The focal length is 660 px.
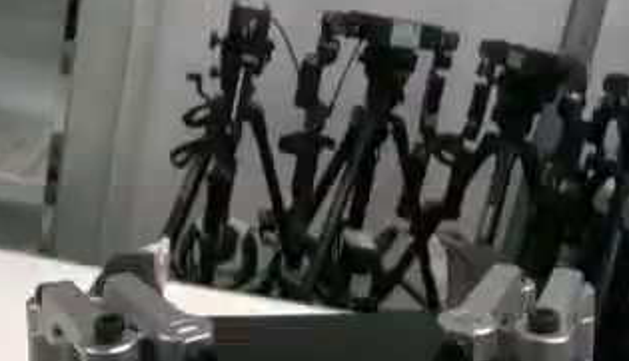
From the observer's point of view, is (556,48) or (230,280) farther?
(556,48)

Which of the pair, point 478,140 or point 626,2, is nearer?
point 478,140

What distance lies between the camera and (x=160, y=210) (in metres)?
1.596

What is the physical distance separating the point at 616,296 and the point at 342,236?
525 mm

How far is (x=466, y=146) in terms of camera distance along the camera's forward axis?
4.560ft

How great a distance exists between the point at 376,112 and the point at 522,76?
27.1 cm

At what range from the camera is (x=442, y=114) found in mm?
1626

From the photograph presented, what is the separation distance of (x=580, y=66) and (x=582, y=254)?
1.299ft

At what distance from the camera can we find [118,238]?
159.9 cm

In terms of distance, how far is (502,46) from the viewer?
1.260 m

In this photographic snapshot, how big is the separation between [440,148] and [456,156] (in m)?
0.043

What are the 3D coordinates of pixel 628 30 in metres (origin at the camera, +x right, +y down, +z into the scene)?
(0.794, -0.380, 1.672)

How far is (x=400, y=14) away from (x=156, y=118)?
0.636 m

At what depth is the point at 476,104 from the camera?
1.410m

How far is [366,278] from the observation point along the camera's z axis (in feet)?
4.372

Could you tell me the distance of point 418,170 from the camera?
1326mm

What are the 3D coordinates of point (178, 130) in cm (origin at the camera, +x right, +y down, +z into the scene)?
(-32.2, -11.9, 155.2)

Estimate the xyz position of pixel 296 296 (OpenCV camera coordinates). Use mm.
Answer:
(-35, 213, 1257)

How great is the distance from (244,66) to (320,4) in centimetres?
60.8

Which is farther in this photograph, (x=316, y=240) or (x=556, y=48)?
(x=556, y=48)

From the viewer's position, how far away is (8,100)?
1.367 meters
